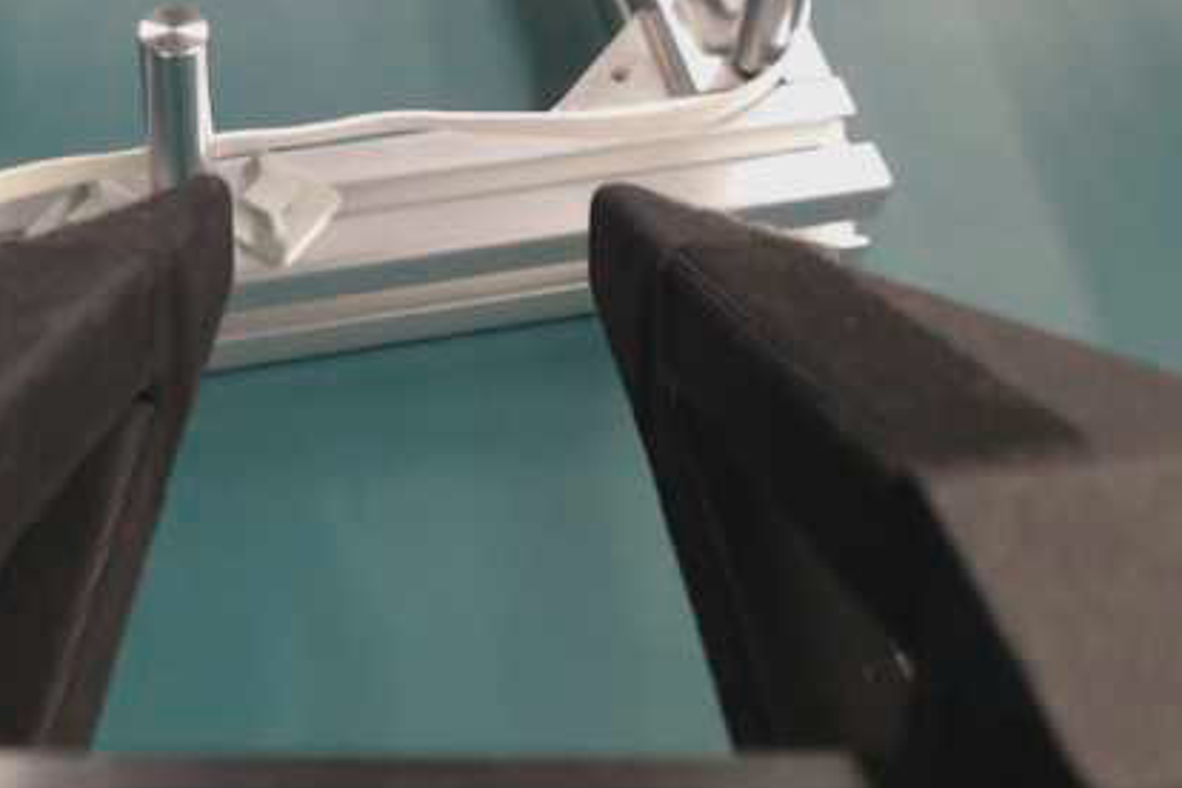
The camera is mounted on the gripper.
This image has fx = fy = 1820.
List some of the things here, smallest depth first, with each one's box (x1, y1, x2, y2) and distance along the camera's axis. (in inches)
1. silver metal peg: [137, 6, 214, 191]; 12.0 in
2. white cable clip: [234, 151, 343, 268]; 13.5 in
3. white cable clip: [23, 180, 146, 240]; 13.6 in

